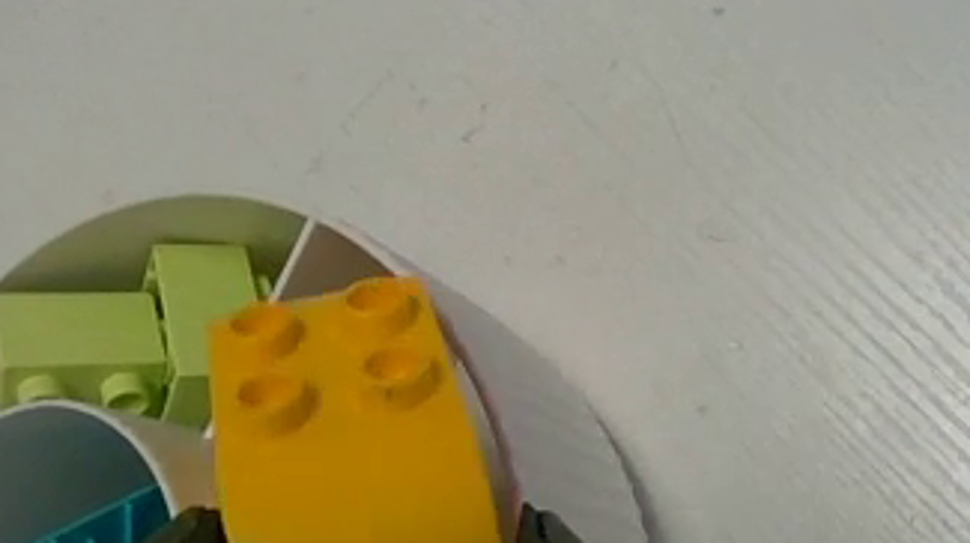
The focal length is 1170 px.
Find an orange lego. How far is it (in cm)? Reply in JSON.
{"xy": [353, 481], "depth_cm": 14.0}
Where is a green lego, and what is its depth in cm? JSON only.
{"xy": [91, 347], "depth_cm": 22.8}
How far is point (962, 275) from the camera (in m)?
0.238
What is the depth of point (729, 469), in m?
0.252
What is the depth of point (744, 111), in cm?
26.5
